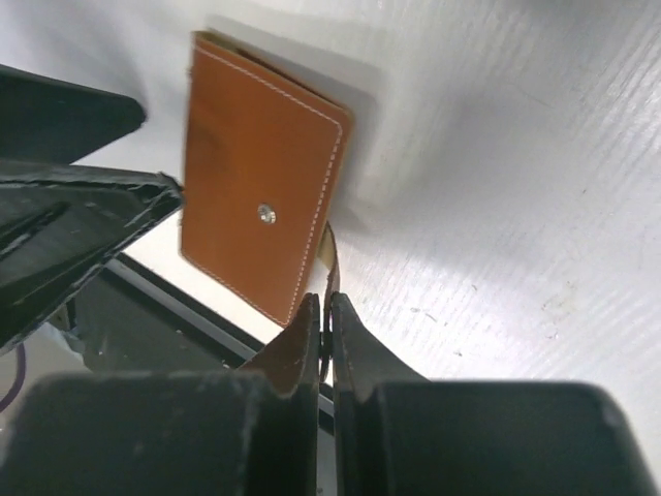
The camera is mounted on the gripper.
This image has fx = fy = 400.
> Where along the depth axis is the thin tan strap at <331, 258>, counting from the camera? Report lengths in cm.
17.7 centimeters
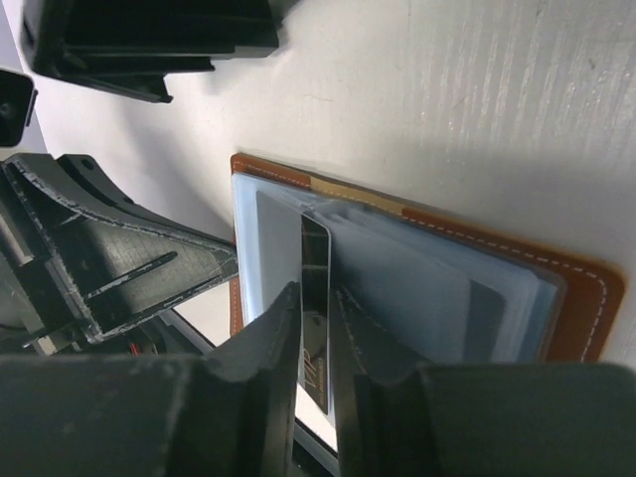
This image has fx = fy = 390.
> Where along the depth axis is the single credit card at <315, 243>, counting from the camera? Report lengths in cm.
13.9 centimeters
